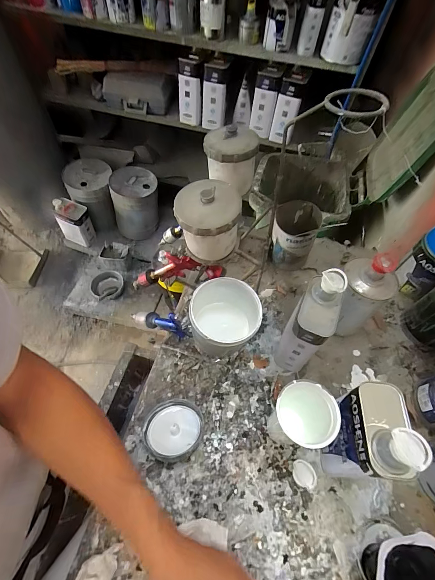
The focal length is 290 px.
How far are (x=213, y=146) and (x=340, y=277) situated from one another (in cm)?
31.3

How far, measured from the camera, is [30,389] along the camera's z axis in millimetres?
298

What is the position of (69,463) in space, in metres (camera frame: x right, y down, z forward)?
(-0.158, 0.185, 0.306)

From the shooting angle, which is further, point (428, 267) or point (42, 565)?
point (428, 267)

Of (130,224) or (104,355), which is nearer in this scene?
(104,355)

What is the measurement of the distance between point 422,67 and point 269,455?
163.0 cm

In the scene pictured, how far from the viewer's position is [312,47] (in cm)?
103.7

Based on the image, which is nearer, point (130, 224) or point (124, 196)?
point (124, 196)

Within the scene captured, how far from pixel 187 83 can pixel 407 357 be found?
4.076 feet

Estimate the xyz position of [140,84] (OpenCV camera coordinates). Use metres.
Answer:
(-0.327, -0.872, 1.217)

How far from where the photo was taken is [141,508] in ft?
0.98

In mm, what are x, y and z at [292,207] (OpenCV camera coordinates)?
(173, -189, 660)

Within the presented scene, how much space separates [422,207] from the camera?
87.8cm

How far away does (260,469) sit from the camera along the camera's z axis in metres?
0.49

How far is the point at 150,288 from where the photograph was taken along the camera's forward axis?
61.51 inches

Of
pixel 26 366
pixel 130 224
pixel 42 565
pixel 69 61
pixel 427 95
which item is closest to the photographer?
pixel 26 366

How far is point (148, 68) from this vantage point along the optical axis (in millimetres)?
1142

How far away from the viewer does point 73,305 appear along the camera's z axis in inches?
59.84

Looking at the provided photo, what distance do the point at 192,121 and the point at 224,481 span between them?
138.0cm

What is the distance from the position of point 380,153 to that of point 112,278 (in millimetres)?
1386

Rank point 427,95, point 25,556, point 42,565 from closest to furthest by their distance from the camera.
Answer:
point 25,556 → point 42,565 → point 427,95

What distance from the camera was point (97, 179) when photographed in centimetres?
149.5

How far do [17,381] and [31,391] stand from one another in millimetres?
17
